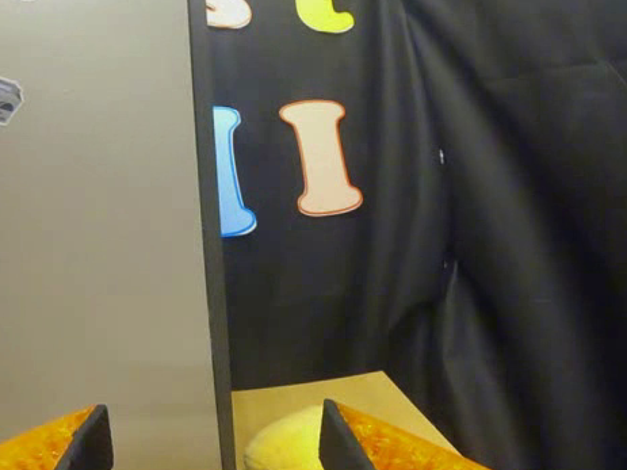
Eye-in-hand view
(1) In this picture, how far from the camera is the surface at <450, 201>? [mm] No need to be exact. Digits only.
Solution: 1048
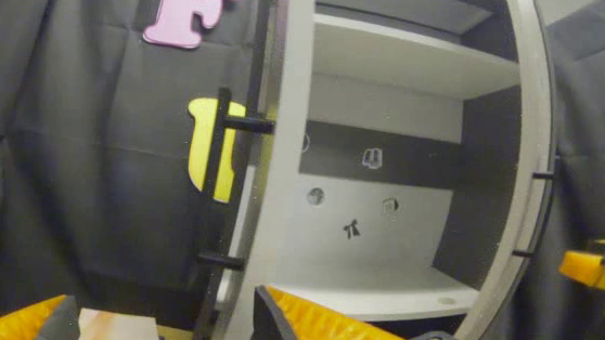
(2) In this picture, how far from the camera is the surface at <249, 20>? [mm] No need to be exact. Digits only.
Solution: 1012
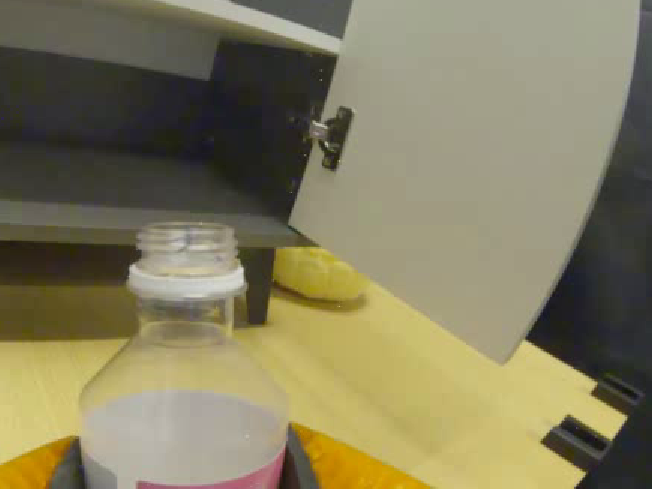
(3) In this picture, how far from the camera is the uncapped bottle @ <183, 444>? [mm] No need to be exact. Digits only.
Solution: 115
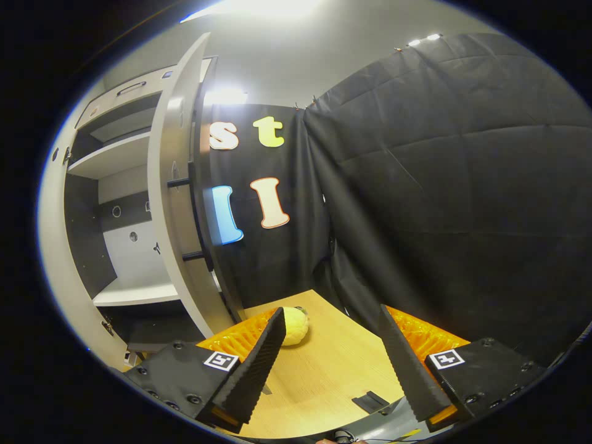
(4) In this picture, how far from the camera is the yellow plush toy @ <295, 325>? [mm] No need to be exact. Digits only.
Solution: 542
